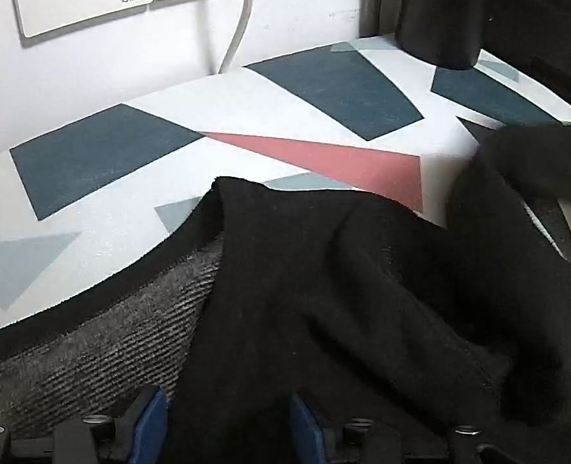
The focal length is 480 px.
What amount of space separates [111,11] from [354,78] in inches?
6.98

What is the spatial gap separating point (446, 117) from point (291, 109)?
11.1cm

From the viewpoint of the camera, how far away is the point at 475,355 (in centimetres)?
16.6

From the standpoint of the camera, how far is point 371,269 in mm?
190

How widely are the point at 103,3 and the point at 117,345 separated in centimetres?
20.2

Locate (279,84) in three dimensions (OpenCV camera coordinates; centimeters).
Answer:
(-0.3, -10.1, 32.3)

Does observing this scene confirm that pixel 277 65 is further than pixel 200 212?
Yes

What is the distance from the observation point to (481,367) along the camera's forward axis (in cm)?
16.2

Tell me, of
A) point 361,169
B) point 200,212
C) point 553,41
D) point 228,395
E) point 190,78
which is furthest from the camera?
point 553,41

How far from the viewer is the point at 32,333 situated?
15.7 cm

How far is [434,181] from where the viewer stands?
0.878ft

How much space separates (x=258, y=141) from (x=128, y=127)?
77 millimetres

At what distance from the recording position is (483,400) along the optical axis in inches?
6.08

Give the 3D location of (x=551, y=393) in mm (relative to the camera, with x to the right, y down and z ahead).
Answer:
(99, 55, 150)

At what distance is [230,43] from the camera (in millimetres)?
312

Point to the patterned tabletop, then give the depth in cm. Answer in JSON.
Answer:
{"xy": [110, 149], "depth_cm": 25.8}

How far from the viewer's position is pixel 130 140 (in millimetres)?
264

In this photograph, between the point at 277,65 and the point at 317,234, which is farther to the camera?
the point at 277,65
